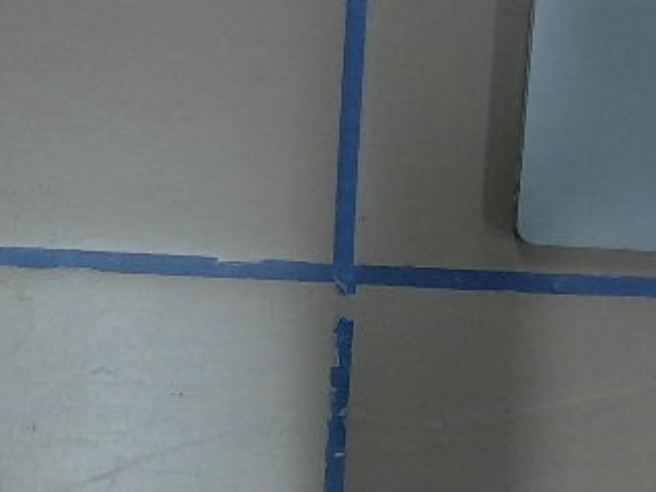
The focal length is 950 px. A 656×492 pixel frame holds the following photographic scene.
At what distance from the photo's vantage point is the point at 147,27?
0.456 m

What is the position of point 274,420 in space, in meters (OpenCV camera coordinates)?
(-0.027, 0.088, 0.476)

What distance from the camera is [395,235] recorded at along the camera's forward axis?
0.470m

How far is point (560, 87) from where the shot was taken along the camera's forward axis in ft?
1.511

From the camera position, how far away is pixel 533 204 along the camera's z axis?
1.520 feet

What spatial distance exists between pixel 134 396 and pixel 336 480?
110mm

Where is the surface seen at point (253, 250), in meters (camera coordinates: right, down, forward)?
(-0.037, 0.002, 0.468)

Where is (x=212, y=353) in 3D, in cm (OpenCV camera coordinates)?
(-5.7, 5.3, 47.2)

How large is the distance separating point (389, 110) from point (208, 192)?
0.316 ft

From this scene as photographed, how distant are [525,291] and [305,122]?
0.447ft

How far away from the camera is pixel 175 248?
0.466 metres

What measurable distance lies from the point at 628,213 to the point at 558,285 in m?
0.047

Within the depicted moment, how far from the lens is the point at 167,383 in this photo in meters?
0.472

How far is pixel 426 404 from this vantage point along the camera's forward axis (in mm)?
478

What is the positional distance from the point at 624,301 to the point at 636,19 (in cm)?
13.5

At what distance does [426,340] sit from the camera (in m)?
0.476

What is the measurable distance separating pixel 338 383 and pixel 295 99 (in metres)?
0.142

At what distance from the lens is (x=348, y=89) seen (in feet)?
1.520
